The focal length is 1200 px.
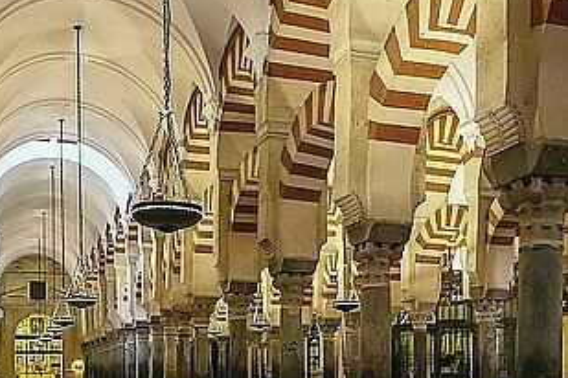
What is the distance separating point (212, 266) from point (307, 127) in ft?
15.8

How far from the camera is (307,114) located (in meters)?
10.1

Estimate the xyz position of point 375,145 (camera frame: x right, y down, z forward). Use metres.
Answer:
(0.60, -0.28, 7.79)

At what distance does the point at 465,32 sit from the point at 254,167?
3.99 metres

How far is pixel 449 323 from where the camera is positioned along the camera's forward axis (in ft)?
70.8

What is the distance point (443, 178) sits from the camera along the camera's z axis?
15017 millimetres

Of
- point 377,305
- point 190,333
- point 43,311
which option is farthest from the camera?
point 43,311

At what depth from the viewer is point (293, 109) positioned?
1019 centimetres

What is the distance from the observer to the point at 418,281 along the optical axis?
16207 mm

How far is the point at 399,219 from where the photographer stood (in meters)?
7.64

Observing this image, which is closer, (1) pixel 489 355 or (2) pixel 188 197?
(2) pixel 188 197

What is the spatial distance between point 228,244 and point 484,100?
22.5 ft

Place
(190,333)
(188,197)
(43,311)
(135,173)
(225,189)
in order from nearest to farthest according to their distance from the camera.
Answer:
(188,197) < (225,189) < (190,333) < (135,173) < (43,311)

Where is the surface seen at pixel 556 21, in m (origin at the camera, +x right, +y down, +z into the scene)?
(1.21, -0.75, 5.30)

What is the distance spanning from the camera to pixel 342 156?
307 inches

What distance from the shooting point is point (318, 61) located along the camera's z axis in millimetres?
10092

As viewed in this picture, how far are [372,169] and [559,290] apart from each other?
106 inches

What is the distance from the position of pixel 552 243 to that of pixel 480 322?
879 cm

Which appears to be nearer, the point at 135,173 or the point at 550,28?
the point at 550,28

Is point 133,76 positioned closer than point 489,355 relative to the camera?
No

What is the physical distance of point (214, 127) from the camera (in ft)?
41.8

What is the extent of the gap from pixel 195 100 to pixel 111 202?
11825 mm

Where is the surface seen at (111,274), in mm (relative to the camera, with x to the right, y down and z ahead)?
(-3878, 1916, 27086)
